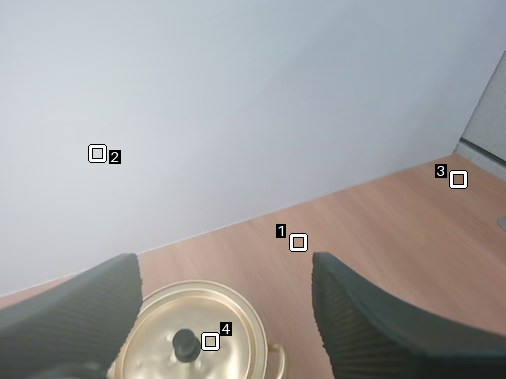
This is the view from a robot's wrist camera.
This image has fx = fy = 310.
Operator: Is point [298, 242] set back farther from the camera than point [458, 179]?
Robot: no
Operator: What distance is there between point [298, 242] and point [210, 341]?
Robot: about 24.2 centimetres
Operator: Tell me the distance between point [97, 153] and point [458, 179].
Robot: about 69.0 centimetres
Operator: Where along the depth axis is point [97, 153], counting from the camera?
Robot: about 37.0 centimetres
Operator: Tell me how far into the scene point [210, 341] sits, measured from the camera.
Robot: about 32.8 centimetres
